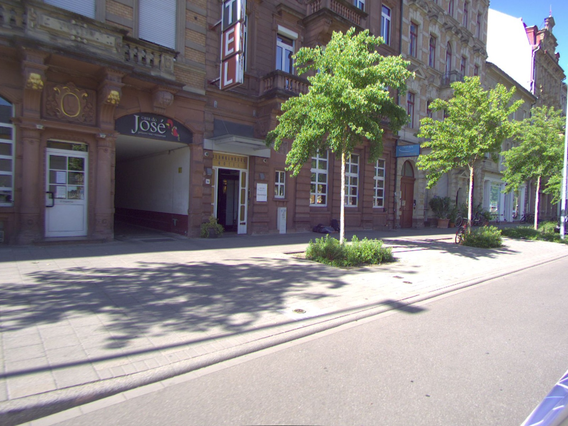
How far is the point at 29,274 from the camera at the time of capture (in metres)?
5.94

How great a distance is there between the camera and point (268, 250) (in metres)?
9.66

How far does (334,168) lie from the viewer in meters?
16.2

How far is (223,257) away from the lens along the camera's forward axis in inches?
327

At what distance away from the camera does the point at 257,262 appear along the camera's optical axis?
796cm

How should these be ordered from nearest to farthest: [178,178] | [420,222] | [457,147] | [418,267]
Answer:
[418,267], [178,178], [457,147], [420,222]

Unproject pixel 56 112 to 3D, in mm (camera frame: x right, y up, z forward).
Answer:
(-5924, 2509, 9160)

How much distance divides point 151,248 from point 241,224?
4914 mm

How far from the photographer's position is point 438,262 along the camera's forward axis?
9.36 metres

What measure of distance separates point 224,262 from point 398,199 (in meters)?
14.2

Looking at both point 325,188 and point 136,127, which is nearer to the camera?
point 136,127

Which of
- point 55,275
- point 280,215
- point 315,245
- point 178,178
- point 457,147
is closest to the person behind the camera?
point 55,275

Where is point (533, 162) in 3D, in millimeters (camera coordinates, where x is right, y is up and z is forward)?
(15095, 2944, 21261)

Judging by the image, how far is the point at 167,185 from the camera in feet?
44.4

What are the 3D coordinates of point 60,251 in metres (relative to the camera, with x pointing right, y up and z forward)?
(-5.02, -0.84, 7.94)

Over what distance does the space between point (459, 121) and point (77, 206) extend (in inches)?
562

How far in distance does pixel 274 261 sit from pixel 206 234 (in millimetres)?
4305

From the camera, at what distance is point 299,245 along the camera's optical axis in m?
11.0

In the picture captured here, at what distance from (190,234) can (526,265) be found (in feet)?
33.3

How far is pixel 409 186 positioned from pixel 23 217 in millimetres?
18669

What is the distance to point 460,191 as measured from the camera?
83.7 ft

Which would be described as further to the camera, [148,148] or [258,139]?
[148,148]
